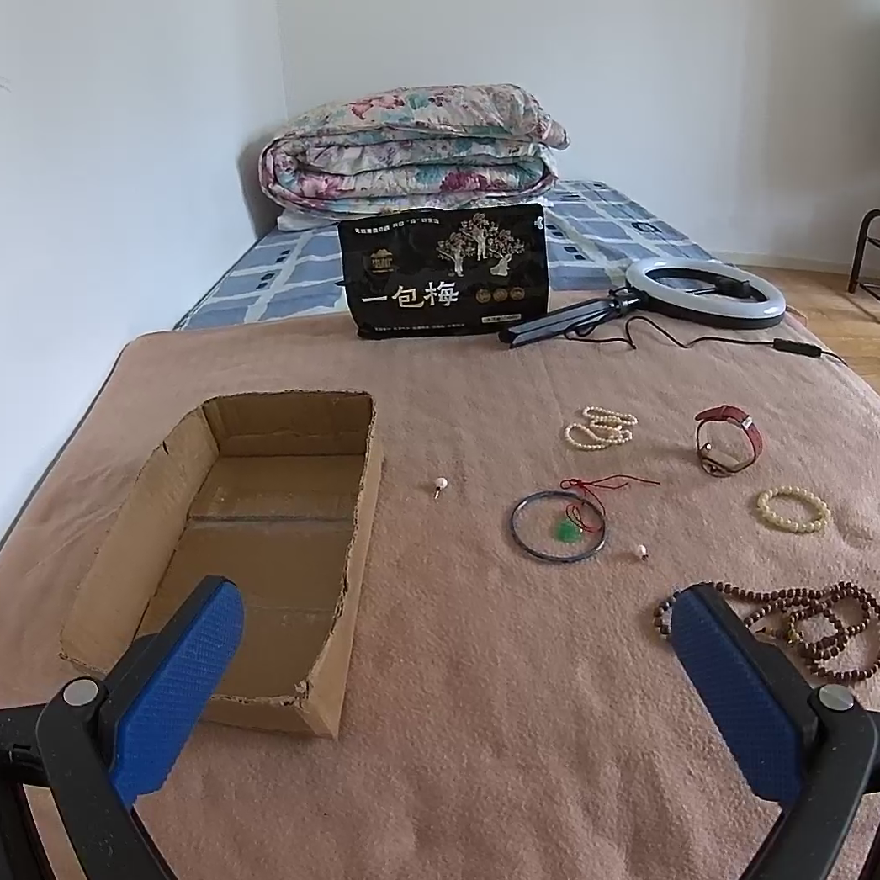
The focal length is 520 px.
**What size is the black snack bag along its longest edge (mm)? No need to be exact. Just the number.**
239

